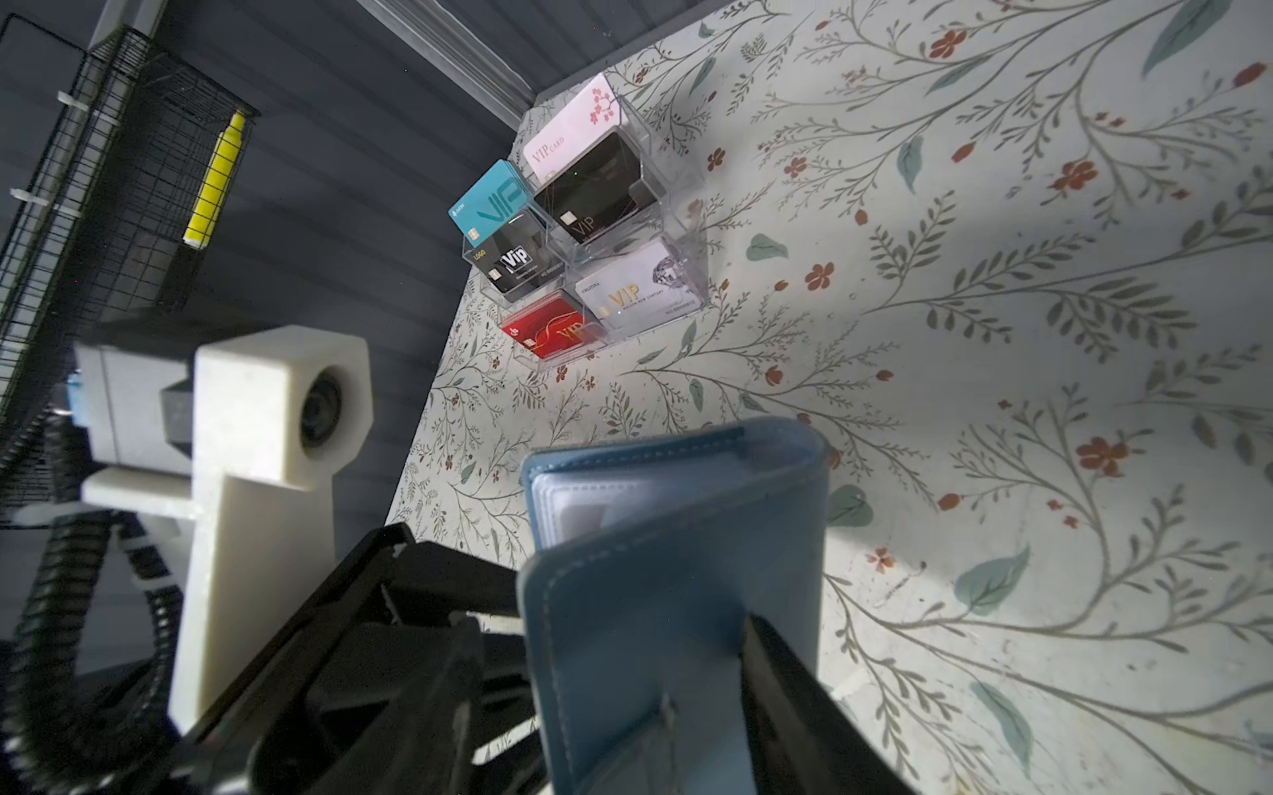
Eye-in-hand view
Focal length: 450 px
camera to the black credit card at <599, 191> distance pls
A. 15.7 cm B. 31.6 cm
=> B.
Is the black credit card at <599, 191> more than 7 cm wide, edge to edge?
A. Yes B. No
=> B.
